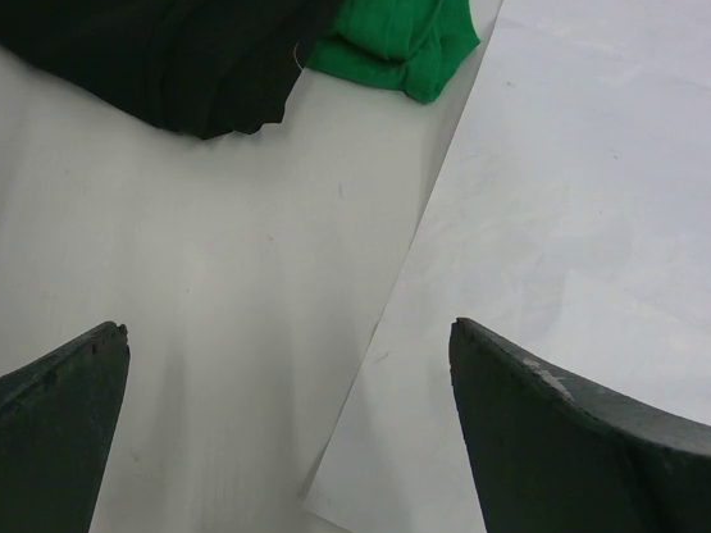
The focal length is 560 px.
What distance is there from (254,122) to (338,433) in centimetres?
12.5

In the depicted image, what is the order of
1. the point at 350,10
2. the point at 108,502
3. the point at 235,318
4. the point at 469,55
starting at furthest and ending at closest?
the point at 469,55
the point at 350,10
the point at 235,318
the point at 108,502

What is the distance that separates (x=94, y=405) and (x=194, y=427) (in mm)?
71

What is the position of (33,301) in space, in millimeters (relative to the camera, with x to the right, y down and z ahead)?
(-119, 13, 193)

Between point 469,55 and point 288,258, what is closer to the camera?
point 288,258

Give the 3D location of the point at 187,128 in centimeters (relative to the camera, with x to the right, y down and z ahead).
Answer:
(-7.0, -5.7, 22.3)

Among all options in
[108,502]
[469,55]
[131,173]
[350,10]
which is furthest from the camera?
[469,55]

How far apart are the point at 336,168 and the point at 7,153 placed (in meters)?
0.14

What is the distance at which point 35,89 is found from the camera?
236 millimetres

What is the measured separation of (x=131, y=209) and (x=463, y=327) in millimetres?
145

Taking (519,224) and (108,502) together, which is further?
(519,224)

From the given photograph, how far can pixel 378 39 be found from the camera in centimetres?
24.9

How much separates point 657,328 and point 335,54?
6.97 inches

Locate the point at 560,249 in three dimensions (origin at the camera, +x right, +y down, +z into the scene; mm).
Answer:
(82, -7, 233)

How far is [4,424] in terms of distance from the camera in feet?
0.26

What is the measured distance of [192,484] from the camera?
17.4cm

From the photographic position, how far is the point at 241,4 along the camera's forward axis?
21.2 cm

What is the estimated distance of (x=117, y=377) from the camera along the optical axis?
132 mm

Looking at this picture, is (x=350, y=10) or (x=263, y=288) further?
(x=350, y=10)

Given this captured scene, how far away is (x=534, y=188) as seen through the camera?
0.25 meters

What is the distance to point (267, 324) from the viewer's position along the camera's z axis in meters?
0.20

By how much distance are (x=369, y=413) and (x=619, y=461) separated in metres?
0.12

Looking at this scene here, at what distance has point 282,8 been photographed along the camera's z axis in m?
0.22
